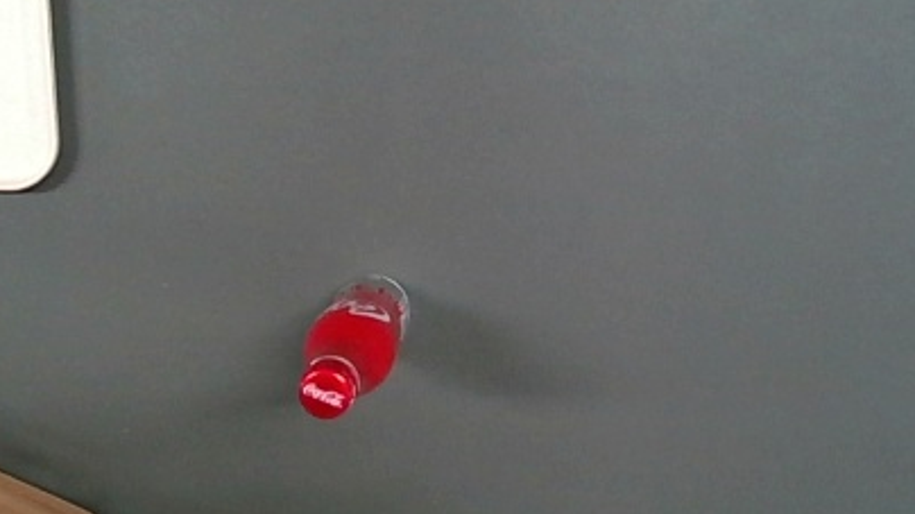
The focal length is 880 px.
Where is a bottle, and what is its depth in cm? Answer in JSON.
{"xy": [352, 340], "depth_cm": 47.7}
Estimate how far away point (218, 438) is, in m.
0.64
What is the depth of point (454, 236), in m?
0.61
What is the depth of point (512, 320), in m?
0.62
